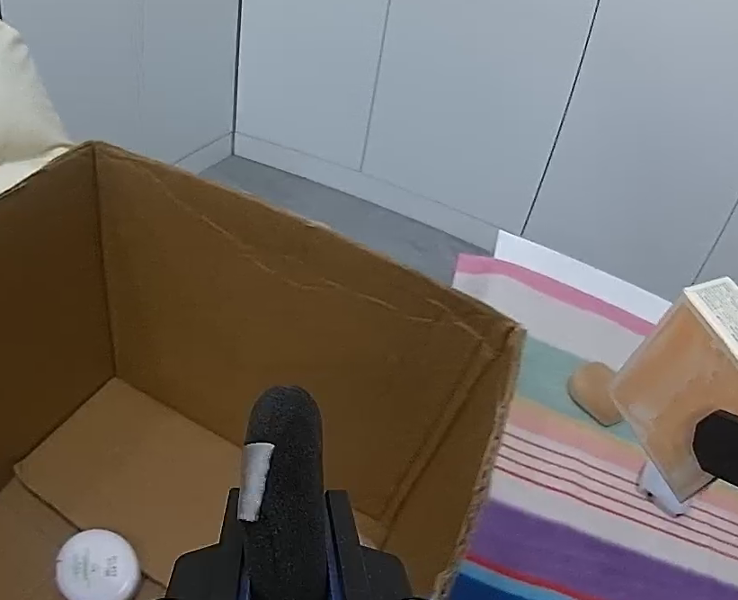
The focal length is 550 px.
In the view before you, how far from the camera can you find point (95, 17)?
3.058ft

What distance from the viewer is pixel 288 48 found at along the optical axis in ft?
4.54

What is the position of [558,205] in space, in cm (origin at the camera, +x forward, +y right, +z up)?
(132.5, 48.1, 24.3)

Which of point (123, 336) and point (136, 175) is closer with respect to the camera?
point (136, 175)

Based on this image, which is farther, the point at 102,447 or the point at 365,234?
the point at 365,234

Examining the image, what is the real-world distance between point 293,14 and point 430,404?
1318mm

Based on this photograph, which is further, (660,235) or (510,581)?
(660,235)

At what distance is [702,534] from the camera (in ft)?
1.25

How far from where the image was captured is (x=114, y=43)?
3.339 feet

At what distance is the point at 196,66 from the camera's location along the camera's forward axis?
51.61 inches

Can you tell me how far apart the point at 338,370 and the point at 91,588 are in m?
0.21

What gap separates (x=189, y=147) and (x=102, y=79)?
1.371 ft

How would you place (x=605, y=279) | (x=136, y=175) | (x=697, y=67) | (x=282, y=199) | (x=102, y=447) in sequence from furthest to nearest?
(x=282, y=199) → (x=697, y=67) → (x=605, y=279) → (x=102, y=447) → (x=136, y=175)

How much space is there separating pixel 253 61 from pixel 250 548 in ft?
5.16

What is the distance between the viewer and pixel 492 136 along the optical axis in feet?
4.28

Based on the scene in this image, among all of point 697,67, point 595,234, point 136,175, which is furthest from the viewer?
point 595,234

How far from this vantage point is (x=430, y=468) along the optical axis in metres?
0.32

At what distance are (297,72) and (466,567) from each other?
137.0 centimetres

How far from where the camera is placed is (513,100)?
1.23 m

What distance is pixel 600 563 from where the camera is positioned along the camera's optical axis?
34.8 cm

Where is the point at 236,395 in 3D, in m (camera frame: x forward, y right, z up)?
(0.379, -0.093, -0.067)

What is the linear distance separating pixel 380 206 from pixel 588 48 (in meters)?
0.73

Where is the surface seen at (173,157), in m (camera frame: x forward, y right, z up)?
(1.397, -0.516, 0.396)
